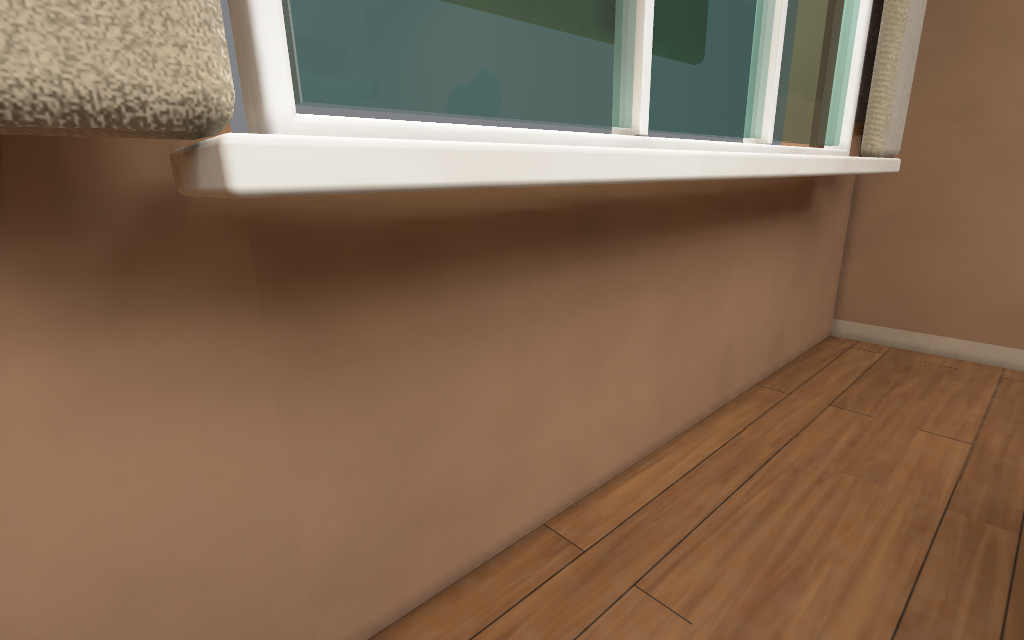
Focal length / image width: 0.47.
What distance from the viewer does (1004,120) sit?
76.60 inches

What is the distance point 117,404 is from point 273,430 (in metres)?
0.190

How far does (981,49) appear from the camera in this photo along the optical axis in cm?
195.4

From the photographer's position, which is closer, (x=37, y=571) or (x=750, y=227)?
(x=37, y=571)

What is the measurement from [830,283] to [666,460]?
154.2 centimetres

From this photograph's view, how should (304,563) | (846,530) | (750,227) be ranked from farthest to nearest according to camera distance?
(750,227)
(846,530)
(304,563)

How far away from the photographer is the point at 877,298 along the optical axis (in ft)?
7.779

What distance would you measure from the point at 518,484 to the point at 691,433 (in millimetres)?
757

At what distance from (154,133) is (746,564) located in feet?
4.071

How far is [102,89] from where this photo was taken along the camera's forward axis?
1.203ft

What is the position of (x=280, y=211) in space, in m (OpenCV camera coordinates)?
(-0.316, -0.148, 0.677)

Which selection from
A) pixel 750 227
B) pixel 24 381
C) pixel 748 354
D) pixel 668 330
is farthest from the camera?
pixel 748 354

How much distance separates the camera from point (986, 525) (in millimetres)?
1169

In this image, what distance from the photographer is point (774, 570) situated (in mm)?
1052

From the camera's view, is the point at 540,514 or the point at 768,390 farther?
the point at 768,390

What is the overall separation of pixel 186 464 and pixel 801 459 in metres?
1.525

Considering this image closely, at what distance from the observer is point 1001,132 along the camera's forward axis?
6.425ft

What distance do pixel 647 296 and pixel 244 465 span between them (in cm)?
100.9

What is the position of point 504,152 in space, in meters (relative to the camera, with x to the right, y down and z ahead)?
(-0.009, -0.190, 0.563)

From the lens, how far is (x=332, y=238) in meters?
0.732

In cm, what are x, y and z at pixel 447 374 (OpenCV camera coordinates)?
(-12.0, 10.1, 92.4)

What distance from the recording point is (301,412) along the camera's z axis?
2.460 feet

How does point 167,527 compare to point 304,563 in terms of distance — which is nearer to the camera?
point 167,527
